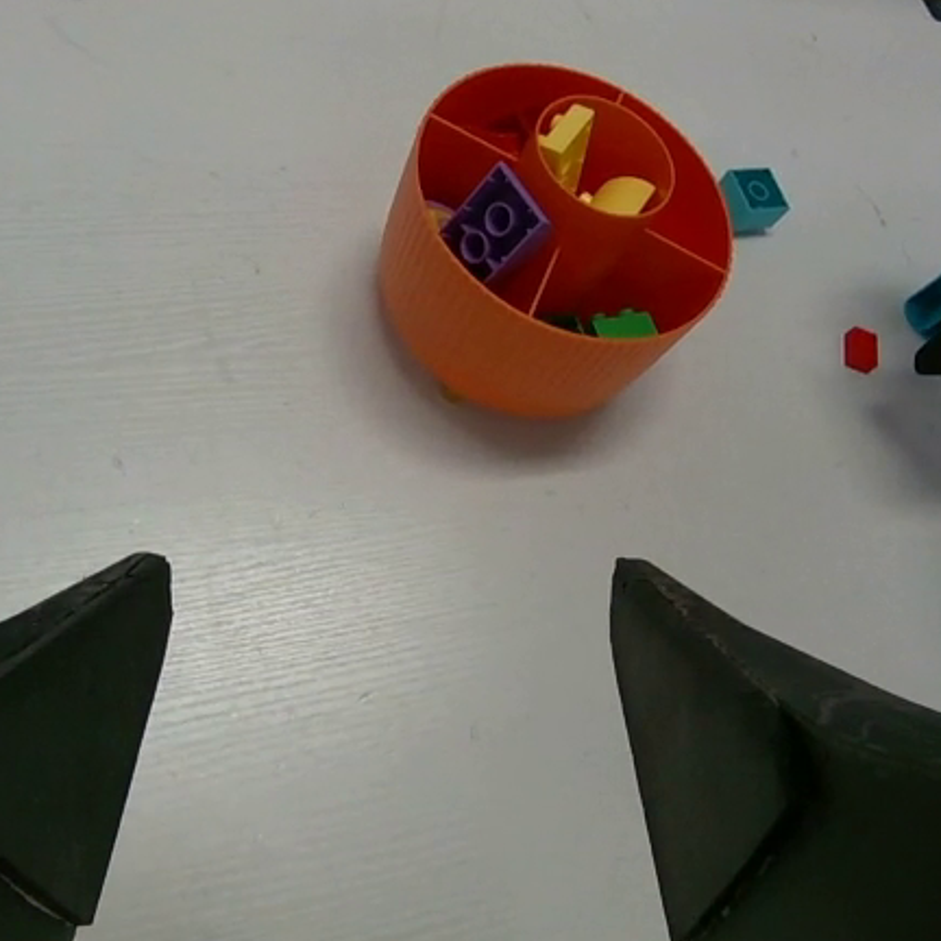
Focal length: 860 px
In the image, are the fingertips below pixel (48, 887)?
No

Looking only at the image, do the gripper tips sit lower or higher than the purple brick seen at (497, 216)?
Lower

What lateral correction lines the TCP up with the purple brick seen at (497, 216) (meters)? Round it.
Right 0.04 m

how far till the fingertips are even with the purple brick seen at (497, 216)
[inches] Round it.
9 in

